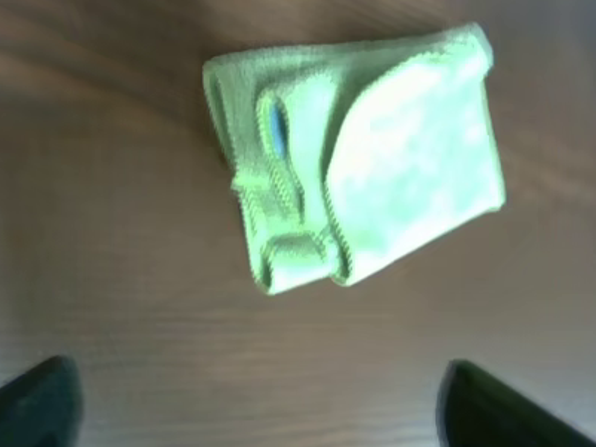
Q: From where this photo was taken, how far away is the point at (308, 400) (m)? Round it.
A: about 0.25 metres
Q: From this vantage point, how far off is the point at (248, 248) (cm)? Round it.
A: about 23 centimetres
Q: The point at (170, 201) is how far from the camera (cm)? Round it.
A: about 20 centimetres
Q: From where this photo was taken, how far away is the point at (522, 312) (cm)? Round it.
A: about 36 centimetres
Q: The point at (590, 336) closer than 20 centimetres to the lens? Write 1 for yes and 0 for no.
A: 0
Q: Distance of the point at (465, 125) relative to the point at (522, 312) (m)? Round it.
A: about 0.16 metres
